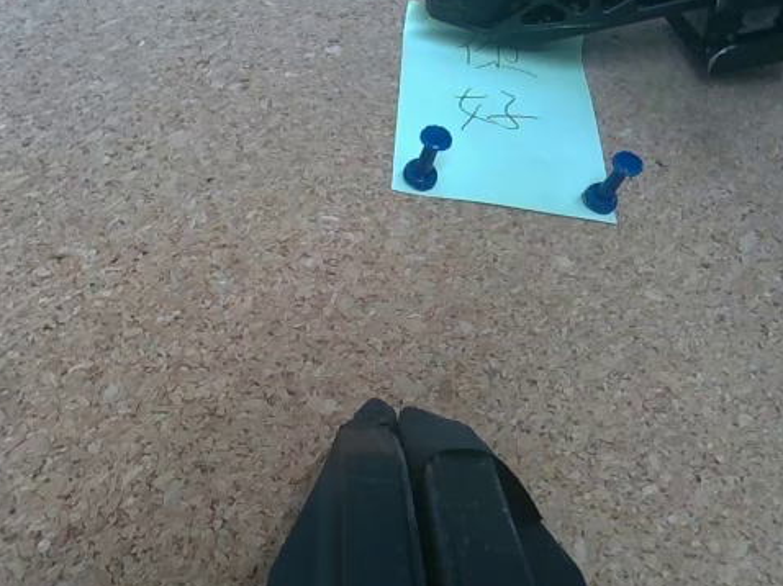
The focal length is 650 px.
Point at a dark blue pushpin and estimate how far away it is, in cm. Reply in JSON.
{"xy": [436, 139], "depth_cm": 13.5}
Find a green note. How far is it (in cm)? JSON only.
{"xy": [516, 112], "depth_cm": 16.3}
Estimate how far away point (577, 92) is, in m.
0.171
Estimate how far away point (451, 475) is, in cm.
7.3
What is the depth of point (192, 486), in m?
0.100
